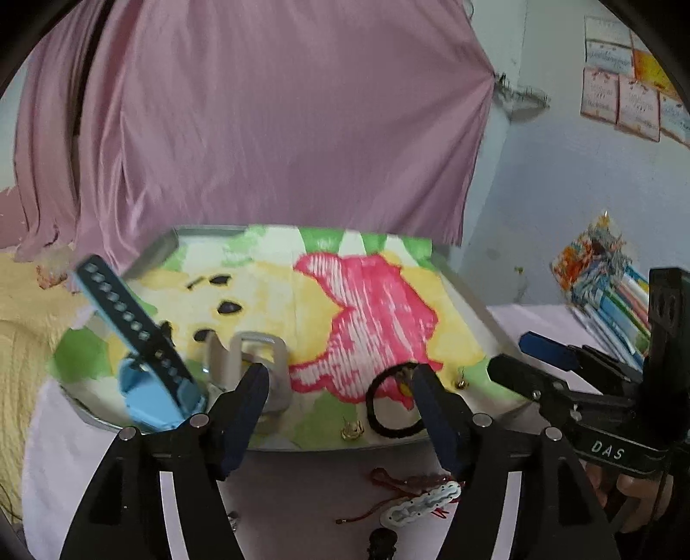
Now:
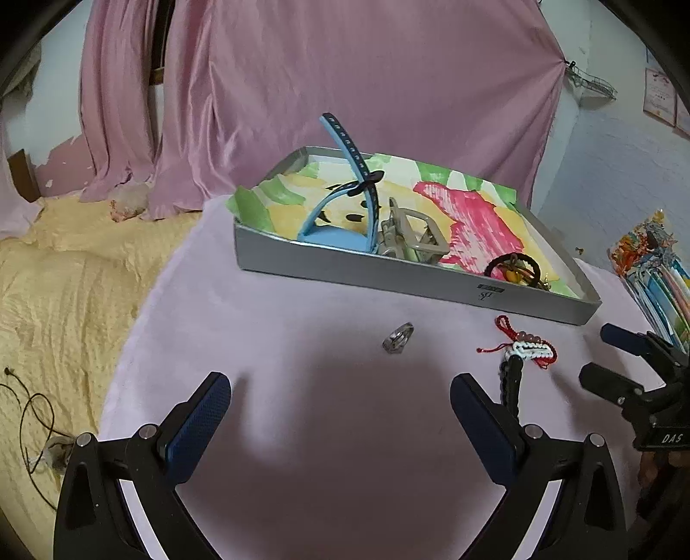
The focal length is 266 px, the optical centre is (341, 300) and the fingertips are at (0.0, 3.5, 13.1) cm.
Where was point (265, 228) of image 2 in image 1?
[100, 374]
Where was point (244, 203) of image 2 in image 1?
[71, 351]
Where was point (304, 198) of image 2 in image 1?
[156, 310]
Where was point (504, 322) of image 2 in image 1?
[380, 476]
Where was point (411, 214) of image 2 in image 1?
[251, 338]
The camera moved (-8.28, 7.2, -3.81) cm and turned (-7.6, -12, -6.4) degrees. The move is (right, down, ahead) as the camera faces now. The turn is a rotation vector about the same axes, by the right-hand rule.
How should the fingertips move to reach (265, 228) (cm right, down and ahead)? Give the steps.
Same point in image 1: (100, 374)
Lens distortion: too large to triangulate
Depth ≈ 19.8 cm
Right of the camera ≈ -6.0 cm
Down from the camera ≈ -5.7 cm
Offset = (right, down, depth) - fingertips = (-6.0, -5.7, 19.8) - (0.0, 3.5, 13.1) = (-6.0, -9.2, 6.7) cm
Between the fingers? no
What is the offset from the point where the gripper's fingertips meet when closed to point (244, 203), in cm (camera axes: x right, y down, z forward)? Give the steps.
Same point in image 1: (71, 351)
Lens distortion: too large to triangulate
Depth ≈ 17.4 cm
Right of the camera ≈ -7.0 cm
Down from the camera ≈ -7.0 cm
Offset = (right, down, depth) - fingertips = (-7.0, -7.0, 17.4) - (0.0, 3.5, 13.1) = (-7.0, -10.5, 4.3) cm
Between the fingers? no
